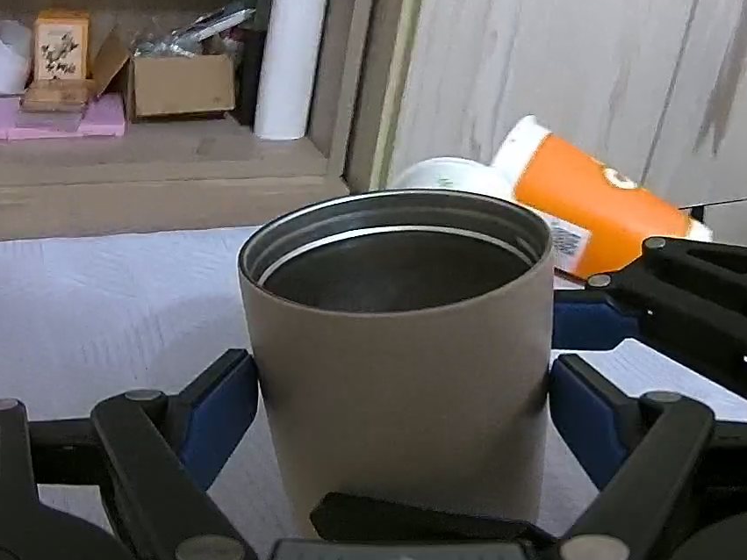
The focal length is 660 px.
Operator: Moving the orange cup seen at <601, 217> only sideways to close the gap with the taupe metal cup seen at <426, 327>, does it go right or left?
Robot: Left.
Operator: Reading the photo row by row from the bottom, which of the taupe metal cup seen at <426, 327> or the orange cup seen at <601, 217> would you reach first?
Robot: The taupe metal cup.
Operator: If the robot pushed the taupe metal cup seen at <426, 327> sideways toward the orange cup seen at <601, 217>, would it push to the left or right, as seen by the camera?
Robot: Right.
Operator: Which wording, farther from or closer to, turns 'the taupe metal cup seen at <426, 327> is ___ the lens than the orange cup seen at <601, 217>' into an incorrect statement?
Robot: Farther from.
